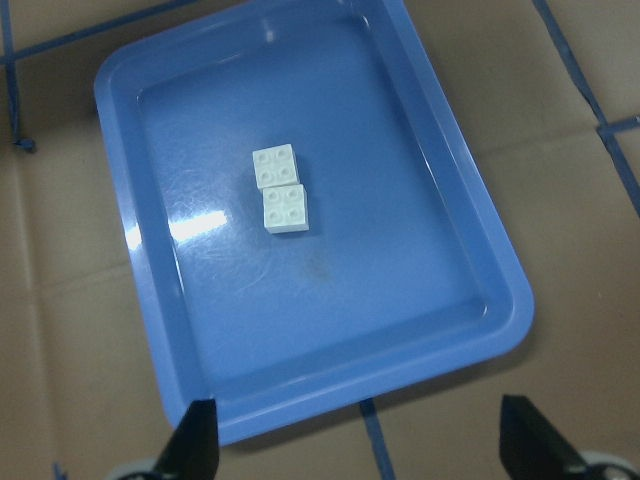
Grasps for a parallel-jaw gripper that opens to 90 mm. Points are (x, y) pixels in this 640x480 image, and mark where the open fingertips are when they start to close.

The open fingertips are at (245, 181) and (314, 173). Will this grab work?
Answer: Yes

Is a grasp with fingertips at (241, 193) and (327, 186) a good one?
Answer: Yes

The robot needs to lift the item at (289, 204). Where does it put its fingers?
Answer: [[249, 198], [318, 186]]

